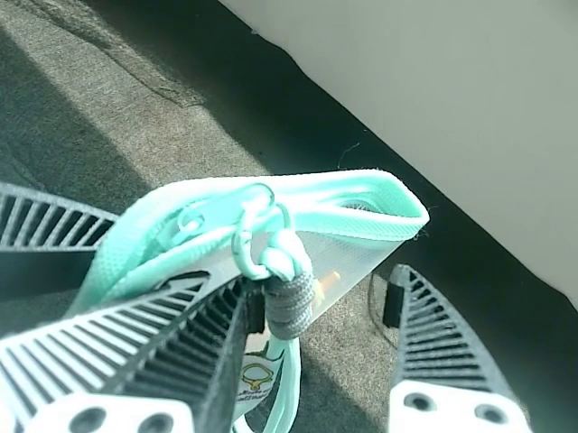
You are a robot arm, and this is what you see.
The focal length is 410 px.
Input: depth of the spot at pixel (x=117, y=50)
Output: 42.3 centimeters
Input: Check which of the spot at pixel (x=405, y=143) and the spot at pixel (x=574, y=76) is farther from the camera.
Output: the spot at pixel (x=405, y=143)
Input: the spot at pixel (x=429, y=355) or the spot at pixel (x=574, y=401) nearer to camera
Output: the spot at pixel (x=429, y=355)
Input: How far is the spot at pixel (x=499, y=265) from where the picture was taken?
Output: 42.8 centimeters
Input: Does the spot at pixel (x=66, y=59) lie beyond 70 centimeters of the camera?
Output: nope
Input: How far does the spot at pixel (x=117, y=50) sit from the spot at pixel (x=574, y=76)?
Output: 41.3 centimeters
